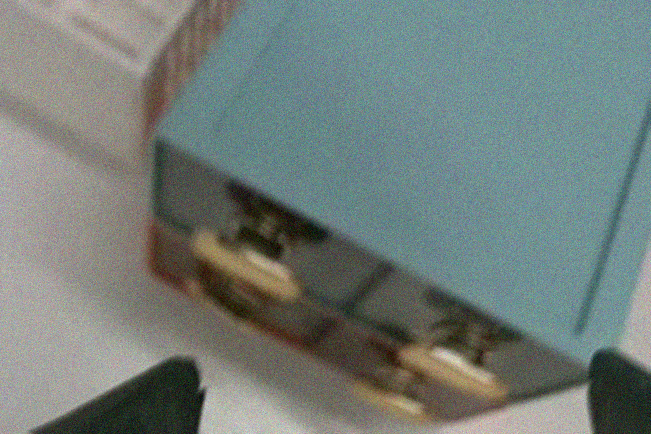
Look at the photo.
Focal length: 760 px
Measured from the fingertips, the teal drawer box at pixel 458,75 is 14.3 cm away.
